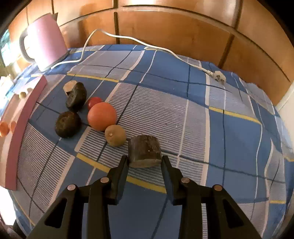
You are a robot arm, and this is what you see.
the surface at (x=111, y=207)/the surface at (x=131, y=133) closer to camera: the surface at (x=111, y=207)
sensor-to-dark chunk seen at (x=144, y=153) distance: 10 centimeters
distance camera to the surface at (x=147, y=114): 17 centimeters
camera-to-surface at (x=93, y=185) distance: 7 centimeters
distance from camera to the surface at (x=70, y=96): 15 centimeters
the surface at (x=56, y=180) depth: 11 centimeters
